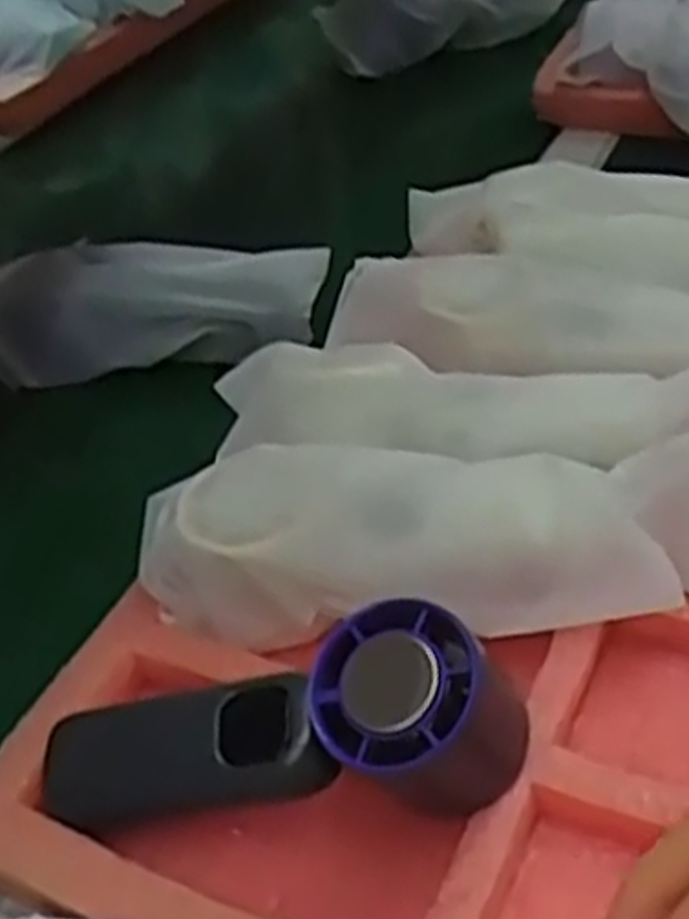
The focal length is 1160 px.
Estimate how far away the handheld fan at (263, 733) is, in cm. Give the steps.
Edge pixels: (50, 733), (526, 705)
True size ≈ 15.0 cm
Size in pixels = √((526 − 50)² + (733 − 705)²) = 477 px
Distance from the camera = focal length × true size / size in pixels = 1160 × 15.0 / 477 = 36.5 cm
